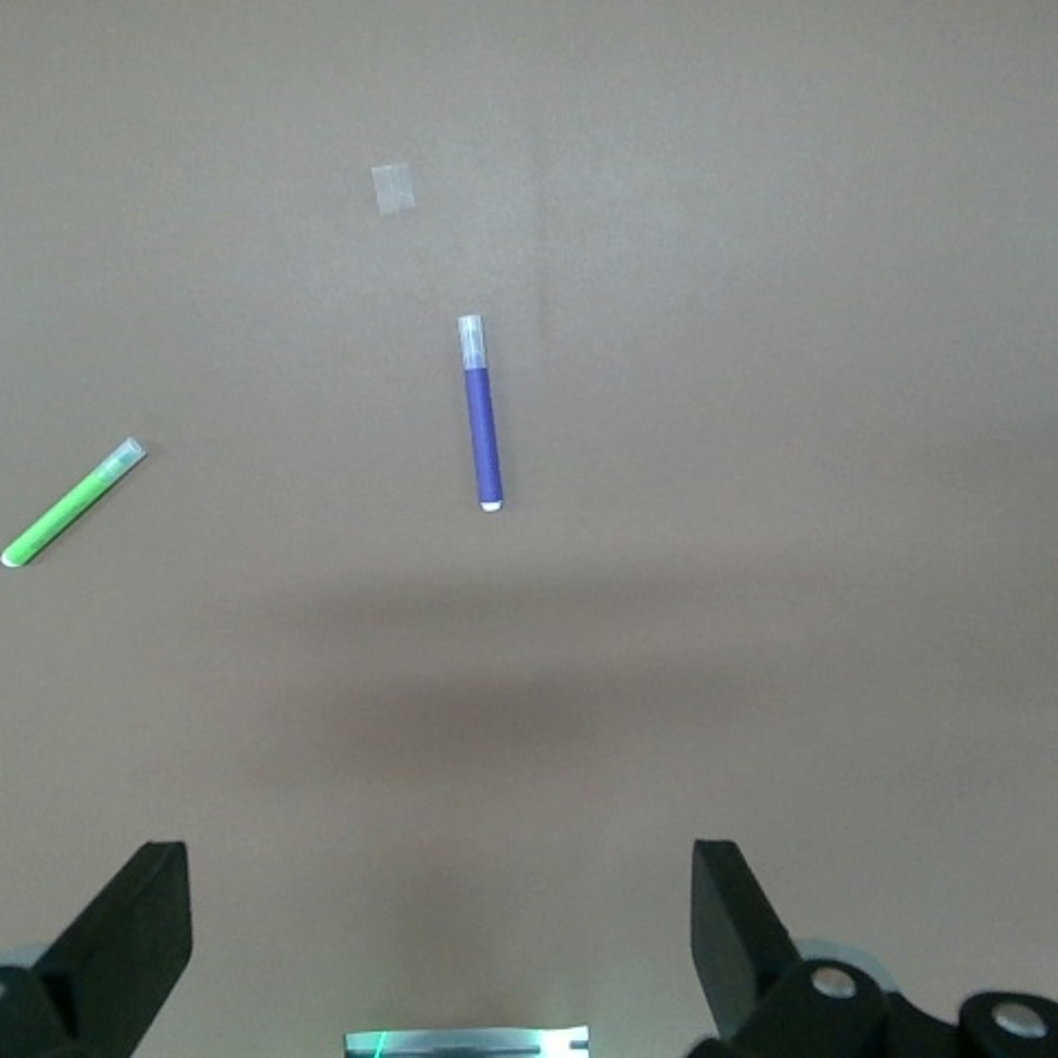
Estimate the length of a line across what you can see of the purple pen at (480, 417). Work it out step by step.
Actual size ≈ 13.1 cm
Opposite edges: (469, 315), (491, 510)
Size in pixels = √((491 - 469)² + (510 - 315)²) = 196 px
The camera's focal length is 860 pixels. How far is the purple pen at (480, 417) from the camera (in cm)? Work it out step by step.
Depth = focal length · actual size / size in pixels = 860 · 13.1 / 196 = 57.5 cm
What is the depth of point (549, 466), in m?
0.590
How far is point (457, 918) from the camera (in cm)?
66.3
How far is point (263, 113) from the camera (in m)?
0.549
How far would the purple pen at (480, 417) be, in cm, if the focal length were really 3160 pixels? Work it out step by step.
Depth = focal length · actual size / size in pixels = 3160 · 13.1 / 196 = 211.2 cm
